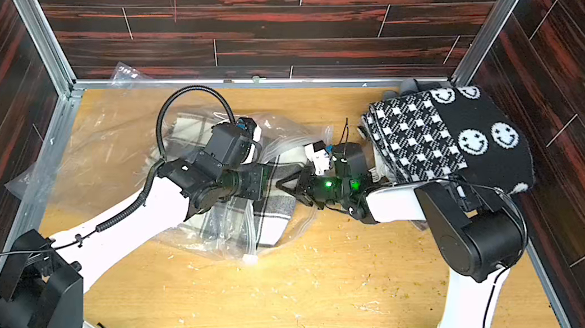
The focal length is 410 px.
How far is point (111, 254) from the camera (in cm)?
48.3
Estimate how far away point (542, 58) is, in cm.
91.6
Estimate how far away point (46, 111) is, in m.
1.170
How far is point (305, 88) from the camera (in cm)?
125.0
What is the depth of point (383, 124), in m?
0.945
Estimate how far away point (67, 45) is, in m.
1.158
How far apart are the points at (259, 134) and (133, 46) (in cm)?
55.2
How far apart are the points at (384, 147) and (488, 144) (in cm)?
22.9
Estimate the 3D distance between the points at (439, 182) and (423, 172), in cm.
30.9
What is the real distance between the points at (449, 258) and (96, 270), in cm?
44.9
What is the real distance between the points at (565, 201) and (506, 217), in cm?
45.1
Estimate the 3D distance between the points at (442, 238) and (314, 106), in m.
0.670
